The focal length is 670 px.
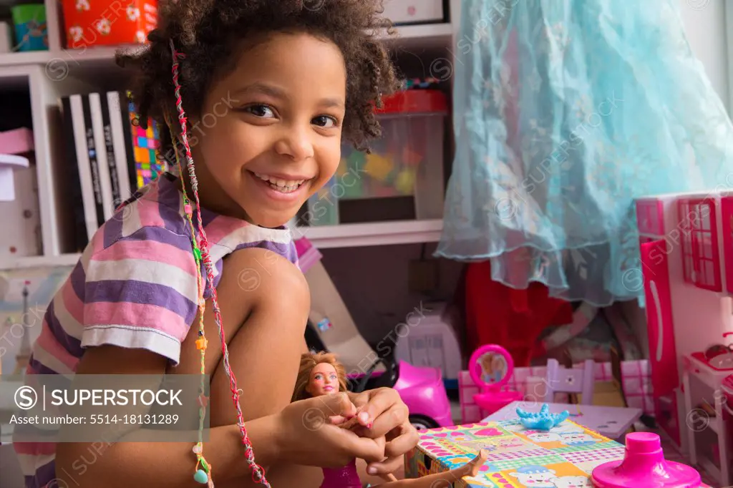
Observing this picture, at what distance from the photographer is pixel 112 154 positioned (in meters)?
1.29

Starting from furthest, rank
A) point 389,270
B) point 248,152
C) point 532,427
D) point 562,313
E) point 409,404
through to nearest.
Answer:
point 389,270
point 562,313
point 409,404
point 532,427
point 248,152

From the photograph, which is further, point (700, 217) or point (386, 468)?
point (700, 217)

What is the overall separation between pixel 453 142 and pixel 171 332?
955 mm

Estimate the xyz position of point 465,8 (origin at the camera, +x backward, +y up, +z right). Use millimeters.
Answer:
(-1239, 438, 184)

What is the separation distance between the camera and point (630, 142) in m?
1.16

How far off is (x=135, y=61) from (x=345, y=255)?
981 mm

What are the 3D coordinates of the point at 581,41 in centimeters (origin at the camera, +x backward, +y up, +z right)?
(-118, 36, 38)

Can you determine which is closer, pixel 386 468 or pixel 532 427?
pixel 386 468

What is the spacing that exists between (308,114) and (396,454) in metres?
0.33

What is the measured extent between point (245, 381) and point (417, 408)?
1.94 ft

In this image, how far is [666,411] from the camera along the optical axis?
109 centimetres

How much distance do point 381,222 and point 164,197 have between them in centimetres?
73

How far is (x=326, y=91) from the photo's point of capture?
0.63 m

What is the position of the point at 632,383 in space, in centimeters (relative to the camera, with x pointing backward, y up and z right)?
(-114, -24, 45)

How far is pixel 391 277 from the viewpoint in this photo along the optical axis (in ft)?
5.43

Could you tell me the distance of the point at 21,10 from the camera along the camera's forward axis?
1.31 metres

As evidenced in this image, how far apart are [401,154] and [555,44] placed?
37 centimetres

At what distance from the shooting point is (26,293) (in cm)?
126

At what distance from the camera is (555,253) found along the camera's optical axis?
3.91ft

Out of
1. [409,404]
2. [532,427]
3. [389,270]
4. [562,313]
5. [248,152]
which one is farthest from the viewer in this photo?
[389,270]

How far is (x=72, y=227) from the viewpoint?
136cm

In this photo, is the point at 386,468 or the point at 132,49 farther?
the point at 132,49
